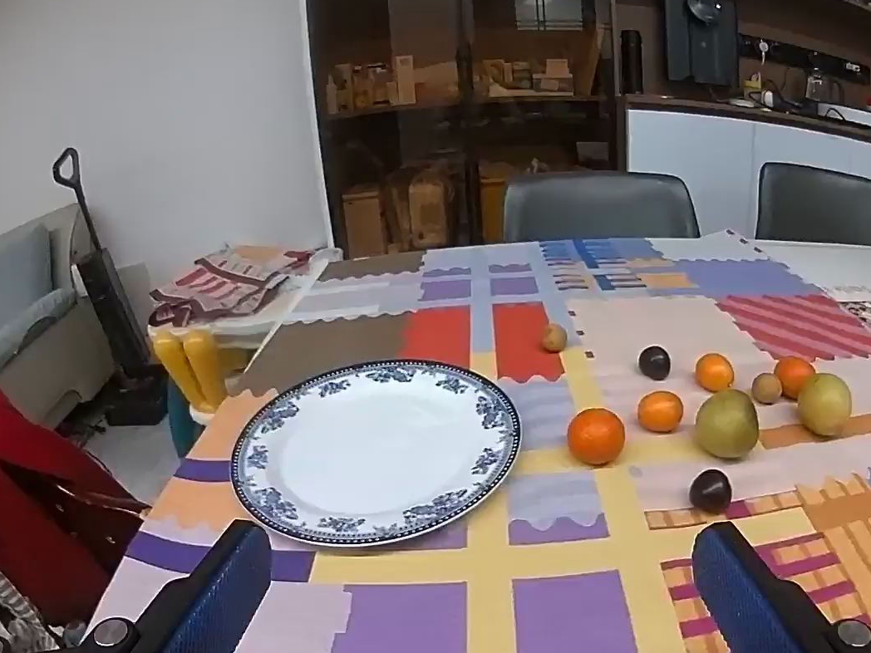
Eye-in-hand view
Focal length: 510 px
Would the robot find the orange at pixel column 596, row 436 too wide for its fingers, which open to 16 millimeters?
Yes

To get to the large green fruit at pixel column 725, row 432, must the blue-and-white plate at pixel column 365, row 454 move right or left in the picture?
Right

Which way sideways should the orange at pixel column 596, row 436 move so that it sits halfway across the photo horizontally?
Left

